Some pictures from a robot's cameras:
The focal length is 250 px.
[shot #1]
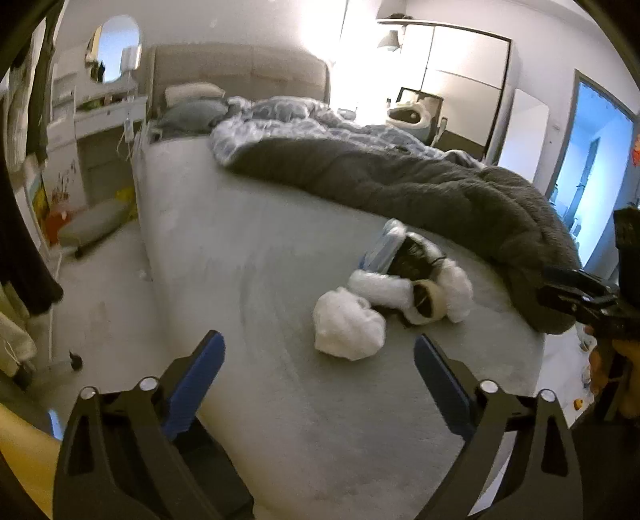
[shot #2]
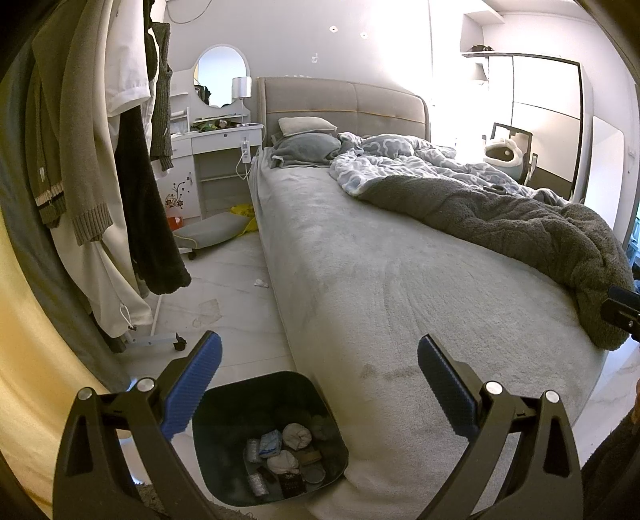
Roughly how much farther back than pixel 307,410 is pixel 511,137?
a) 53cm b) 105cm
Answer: b)
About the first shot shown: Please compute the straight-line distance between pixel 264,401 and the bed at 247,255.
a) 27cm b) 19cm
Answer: b)
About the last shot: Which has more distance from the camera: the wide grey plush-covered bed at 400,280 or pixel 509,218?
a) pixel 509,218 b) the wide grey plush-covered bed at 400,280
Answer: a)
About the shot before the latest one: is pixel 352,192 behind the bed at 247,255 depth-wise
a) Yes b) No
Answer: a)
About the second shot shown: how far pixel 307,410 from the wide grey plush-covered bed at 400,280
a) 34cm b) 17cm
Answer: a)
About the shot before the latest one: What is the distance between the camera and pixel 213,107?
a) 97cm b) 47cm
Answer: a)
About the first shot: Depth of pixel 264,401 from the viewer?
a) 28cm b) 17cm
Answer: b)
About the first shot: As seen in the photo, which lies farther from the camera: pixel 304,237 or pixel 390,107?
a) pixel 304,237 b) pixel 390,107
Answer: b)
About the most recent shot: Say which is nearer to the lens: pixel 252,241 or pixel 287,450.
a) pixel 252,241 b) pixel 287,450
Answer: b)
